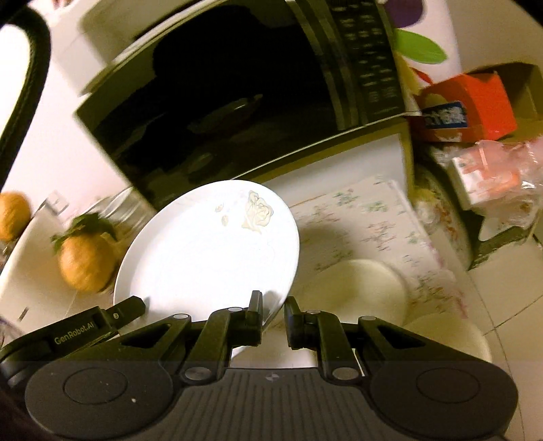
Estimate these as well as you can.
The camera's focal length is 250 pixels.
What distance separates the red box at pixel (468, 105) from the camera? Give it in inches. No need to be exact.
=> 12
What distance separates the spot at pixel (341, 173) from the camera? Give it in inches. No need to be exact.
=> 17
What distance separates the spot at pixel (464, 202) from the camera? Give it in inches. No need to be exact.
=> 14
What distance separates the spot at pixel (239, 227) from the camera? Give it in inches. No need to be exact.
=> 8
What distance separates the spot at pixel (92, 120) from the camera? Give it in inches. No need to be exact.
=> 11
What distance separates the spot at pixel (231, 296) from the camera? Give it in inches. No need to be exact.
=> 7
